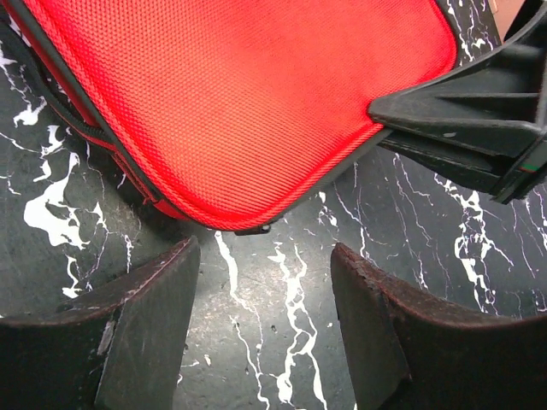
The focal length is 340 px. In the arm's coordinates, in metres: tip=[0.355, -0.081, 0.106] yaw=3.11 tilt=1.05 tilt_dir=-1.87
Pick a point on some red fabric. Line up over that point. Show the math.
Red fabric: at (236, 102)
Where the gripper would land: (211, 249)
Gap right in the picture: about -0.015 m (as if seen from straight overhead; perspective puts the point's pixel right of the landing spot)
Gap up in the picture: about 0.066 m
Picture right, in the arm's axes = (cos(yaw), sin(yaw)) = (cos(3.11), sin(3.11)) = (-1.000, 0.032)
Picture up, in the arm's axes = (-sin(yaw), cos(yaw)) = (-0.032, -1.000)
Move = gap right * picture right + gap up * picture up = -0.015 * (-1.000, 0.032) + 0.066 * (-0.032, -1.000) = (0.013, -0.066) m
Goal = tip + move = (0.355, -0.081) + (0.013, -0.066) = (0.368, -0.147) m
Length of the move = sqrt(0.013^2 + (-0.066)^2) = 0.067 m
Already lined up (within 0.02 m)? 0.067 >= 0.02, so no
